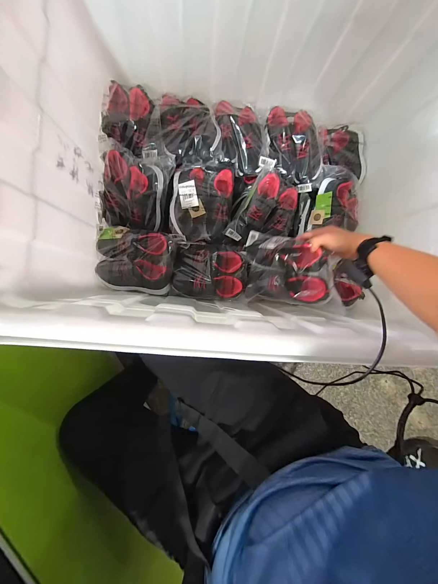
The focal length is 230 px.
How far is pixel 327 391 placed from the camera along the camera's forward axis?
104.4cm

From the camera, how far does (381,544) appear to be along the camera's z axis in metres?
0.193

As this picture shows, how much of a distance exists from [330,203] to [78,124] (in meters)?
0.709

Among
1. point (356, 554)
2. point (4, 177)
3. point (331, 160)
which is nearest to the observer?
point (356, 554)

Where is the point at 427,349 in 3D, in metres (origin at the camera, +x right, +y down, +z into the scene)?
(0.328, 0.090, 0.357)

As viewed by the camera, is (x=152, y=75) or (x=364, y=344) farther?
(x=152, y=75)

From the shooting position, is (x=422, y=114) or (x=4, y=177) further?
(x=422, y=114)

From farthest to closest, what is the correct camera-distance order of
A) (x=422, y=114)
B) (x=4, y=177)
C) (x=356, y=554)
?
(x=422, y=114) > (x=4, y=177) > (x=356, y=554)

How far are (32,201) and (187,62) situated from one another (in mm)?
541

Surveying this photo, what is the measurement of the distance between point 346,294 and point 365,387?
26.09 inches

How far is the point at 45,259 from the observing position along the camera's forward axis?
0.468 metres

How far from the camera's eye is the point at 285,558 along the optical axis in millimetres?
246

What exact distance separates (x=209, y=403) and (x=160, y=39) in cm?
83.0

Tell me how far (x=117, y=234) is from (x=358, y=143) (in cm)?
81.1

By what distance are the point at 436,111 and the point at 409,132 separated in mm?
61

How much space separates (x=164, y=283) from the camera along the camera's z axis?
65.8cm

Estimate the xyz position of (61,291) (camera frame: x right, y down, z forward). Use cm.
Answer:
(-34.9, -0.1, 50.2)

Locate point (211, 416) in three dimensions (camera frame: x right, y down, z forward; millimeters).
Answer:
(-13, 217, 398)

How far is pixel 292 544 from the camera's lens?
0.821ft

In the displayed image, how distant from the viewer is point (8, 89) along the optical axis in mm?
374

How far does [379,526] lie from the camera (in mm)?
204

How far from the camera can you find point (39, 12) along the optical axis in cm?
42.0

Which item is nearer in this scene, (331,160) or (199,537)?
(199,537)
